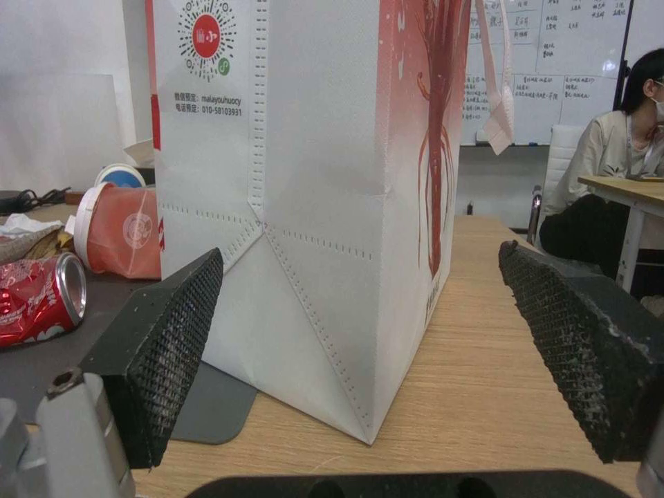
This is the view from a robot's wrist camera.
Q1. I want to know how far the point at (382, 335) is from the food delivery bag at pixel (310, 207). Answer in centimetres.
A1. 6.9 cm

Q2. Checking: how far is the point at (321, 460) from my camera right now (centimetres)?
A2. 19.0 cm

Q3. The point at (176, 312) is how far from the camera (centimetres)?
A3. 9.0 cm

